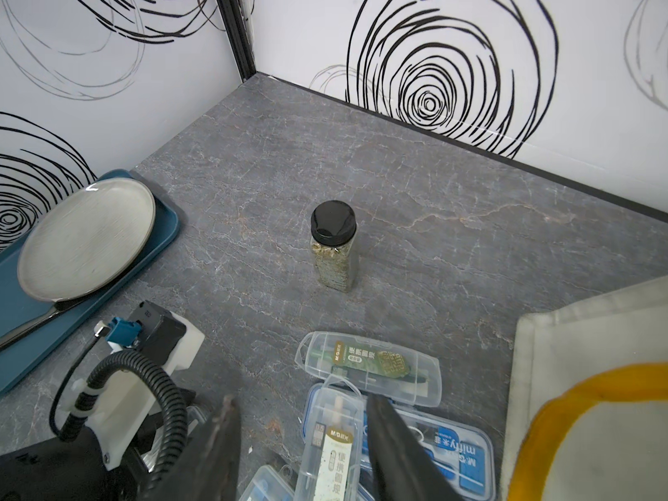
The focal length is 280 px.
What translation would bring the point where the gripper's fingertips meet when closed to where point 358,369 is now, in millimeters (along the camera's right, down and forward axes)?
(32, 58, 183)

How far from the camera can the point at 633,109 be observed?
0.348 metres

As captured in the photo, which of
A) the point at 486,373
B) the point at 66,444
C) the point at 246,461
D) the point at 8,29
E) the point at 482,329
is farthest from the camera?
the point at 8,29

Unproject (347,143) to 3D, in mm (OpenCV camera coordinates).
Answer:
(19, -165, 467)

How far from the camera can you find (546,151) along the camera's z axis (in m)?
0.423

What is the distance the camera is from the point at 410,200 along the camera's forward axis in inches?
15.75

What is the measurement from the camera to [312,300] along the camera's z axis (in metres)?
0.334

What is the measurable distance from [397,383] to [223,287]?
0.747 ft

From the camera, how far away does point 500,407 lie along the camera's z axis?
27.4 cm

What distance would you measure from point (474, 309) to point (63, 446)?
361 millimetres

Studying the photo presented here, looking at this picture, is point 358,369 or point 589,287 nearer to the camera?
point 358,369

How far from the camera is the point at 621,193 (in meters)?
0.403

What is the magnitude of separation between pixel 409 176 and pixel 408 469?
397 millimetres

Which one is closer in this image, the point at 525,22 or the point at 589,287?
the point at 589,287

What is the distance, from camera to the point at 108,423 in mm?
177

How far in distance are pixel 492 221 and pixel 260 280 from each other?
0.301m

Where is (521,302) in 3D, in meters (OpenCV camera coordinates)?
(0.197, 0.051, 0.322)

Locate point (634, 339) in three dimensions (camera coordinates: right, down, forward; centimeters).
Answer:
(18.9, 5.3, 20.2)

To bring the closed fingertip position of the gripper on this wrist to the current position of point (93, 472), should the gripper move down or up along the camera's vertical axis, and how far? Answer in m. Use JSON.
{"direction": "down", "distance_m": 0.078}

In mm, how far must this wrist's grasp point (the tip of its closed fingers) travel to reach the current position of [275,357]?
223

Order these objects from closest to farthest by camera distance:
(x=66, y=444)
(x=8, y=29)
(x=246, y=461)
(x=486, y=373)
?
(x=66, y=444) → (x=246, y=461) → (x=486, y=373) → (x=8, y=29)

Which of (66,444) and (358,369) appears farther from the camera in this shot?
(358,369)

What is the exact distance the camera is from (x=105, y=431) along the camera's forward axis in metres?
0.174

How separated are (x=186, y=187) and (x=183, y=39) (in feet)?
0.986

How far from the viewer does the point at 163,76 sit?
51.3 cm

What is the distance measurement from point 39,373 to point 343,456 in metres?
0.373

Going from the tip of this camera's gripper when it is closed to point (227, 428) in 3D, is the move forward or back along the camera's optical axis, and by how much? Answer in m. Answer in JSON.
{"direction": "back", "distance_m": 0.018}
